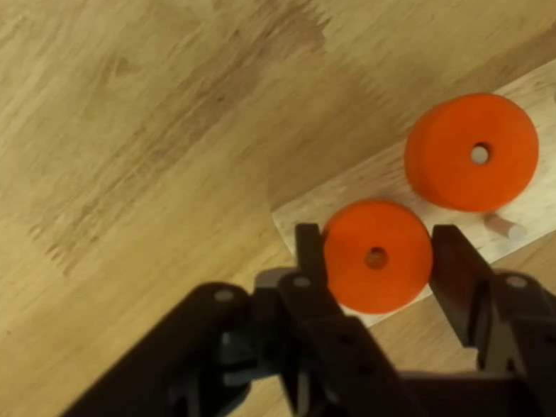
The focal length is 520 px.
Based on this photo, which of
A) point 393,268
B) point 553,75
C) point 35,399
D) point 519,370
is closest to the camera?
point 519,370

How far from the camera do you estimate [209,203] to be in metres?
0.194

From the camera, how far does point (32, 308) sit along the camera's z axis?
7.86 inches

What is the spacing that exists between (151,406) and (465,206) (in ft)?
0.373

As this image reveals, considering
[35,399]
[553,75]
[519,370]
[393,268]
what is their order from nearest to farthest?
[519,370], [393,268], [553,75], [35,399]

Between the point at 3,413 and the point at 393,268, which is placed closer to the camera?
the point at 393,268

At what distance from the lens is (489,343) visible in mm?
122

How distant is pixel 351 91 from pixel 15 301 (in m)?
0.149

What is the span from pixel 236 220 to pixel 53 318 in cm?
8.0

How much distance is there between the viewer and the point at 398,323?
200mm

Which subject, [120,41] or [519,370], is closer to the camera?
[519,370]

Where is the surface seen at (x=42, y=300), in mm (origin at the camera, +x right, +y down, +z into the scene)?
(-89, 35, 199)

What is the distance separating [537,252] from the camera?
195mm

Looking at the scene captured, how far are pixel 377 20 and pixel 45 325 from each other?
16.8cm

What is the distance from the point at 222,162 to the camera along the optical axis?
0.191 m

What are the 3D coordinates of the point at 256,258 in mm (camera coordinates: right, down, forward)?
(-8, 19, 196)

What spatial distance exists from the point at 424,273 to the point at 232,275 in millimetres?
73

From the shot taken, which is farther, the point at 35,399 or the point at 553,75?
the point at 35,399

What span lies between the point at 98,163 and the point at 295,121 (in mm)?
74

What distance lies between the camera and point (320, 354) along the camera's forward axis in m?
0.092

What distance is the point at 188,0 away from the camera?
0.183 meters

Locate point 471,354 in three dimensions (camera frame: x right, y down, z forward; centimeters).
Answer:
(7.5, 5.6, 20.2)

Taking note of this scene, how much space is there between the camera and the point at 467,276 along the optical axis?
137 millimetres
